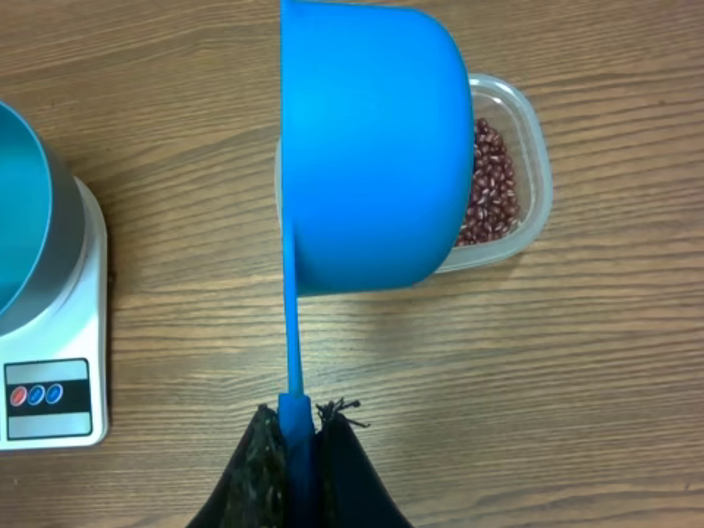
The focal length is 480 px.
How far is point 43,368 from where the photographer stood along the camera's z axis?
1.074 ft

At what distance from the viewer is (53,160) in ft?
0.920

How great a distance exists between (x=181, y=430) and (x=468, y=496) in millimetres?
203

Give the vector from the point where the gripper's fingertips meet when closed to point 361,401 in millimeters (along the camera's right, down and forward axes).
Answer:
(14, 61, 239)

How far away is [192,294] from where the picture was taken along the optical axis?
35.4cm

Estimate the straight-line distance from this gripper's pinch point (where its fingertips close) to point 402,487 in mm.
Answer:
258

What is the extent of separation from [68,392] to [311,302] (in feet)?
0.613

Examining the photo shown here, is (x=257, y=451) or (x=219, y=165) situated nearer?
(x=257, y=451)

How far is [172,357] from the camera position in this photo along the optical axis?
0.346m

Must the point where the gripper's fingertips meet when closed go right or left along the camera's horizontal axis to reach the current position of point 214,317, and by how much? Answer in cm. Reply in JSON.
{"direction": "left", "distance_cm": 9.5}

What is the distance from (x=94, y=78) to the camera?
1.292 ft

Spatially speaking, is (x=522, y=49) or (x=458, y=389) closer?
(x=458, y=389)

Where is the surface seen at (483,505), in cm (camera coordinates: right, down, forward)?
(8.5, 15.7, 31.8)

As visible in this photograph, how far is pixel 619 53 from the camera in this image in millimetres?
373

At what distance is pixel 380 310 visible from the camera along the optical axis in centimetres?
34.4

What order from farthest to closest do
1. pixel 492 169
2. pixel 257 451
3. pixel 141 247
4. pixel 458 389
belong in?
pixel 141 247 > pixel 458 389 > pixel 492 169 > pixel 257 451

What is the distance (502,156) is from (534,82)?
0.099 metres

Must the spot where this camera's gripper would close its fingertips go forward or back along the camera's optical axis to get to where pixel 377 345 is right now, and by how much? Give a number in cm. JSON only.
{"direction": "forward", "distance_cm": 24.6}

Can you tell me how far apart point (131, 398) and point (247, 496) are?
0.328 meters

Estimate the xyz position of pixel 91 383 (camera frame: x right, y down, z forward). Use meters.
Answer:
(-0.187, 0.086, 0.326)

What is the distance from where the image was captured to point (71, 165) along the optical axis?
0.379 meters

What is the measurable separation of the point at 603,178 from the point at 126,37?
40.3 cm

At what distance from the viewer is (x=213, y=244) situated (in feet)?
1.181

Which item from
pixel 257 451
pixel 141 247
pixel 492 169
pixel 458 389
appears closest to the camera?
pixel 257 451

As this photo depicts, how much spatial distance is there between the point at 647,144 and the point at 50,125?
1.552 ft

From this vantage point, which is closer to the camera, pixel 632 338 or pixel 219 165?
pixel 632 338

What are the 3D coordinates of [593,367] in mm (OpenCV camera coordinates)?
(160, 69, 330)
